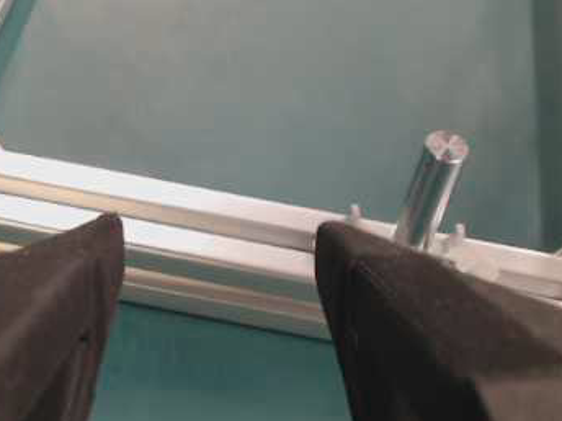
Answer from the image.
### Say the depth of the surface at x=20, y=170. Use m. Return JSON.
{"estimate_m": 0.334}

### Say the depth of the surface at x=456, y=261. Use m. Return JSON.
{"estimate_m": 0.336}

### Say the depth of the surface at x=286, y=240. Use m. Return JSON.
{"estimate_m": 0.337}

